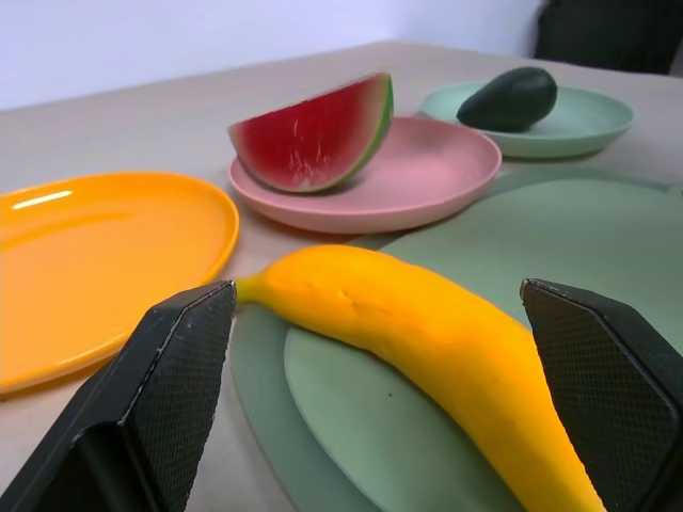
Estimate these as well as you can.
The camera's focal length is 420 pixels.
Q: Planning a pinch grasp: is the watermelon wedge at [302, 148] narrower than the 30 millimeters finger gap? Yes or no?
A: No
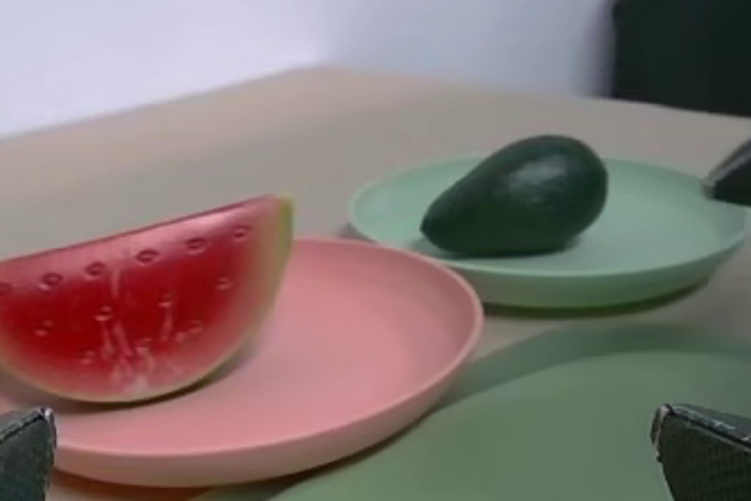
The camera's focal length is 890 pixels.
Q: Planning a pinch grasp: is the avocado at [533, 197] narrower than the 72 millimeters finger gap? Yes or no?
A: Yes
